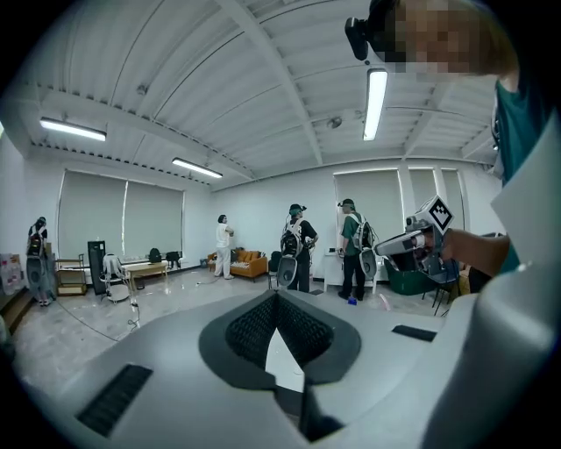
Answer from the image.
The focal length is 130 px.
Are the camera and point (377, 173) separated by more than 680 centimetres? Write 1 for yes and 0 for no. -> 0
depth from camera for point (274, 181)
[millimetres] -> ~3832 millimetres.
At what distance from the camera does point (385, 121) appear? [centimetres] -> ~156.9 centimetres.
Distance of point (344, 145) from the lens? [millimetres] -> ~2480 millimetres.
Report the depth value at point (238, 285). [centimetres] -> ~295.6 centimetres.
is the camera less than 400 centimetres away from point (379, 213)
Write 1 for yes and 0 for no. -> 1
